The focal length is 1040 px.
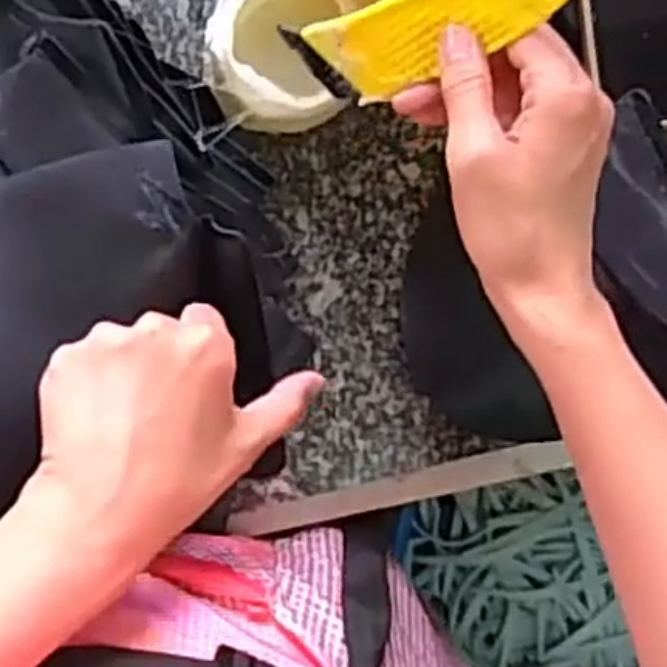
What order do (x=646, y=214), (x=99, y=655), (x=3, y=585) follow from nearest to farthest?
(x=3, y=585)
(x=99, y=655)
(x=646, y=214)

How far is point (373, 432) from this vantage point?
0.573m

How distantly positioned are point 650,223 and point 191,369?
0.279 meters

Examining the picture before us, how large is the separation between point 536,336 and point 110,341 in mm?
174

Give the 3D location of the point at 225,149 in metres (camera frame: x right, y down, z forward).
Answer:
(-0.053, -0.089, 0.495)

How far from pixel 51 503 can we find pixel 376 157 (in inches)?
10.55

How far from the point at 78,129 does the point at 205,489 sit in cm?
17.6

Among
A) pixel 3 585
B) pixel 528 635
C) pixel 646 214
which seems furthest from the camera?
pixel 528 635

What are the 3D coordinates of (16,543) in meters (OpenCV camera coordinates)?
(-0.120, 0.079, 0.390)

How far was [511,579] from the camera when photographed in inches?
46.52

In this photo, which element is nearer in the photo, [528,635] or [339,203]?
[339,203]

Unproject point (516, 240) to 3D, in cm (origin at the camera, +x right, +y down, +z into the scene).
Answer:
(7.3, -3.8, 42.2)

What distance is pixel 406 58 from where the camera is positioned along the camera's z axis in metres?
0.457

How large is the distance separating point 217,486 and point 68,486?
64mm

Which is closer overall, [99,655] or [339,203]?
[99,655]

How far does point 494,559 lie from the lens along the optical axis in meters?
1.192

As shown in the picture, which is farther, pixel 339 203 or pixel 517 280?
pixel 339 203

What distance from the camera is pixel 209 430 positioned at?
425 millimetres

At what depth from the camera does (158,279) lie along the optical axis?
1.549 feet

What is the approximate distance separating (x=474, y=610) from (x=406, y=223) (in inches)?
29.04

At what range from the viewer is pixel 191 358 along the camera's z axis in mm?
416

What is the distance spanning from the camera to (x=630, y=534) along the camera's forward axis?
423 millimetres

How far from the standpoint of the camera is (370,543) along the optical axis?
0.568 metres
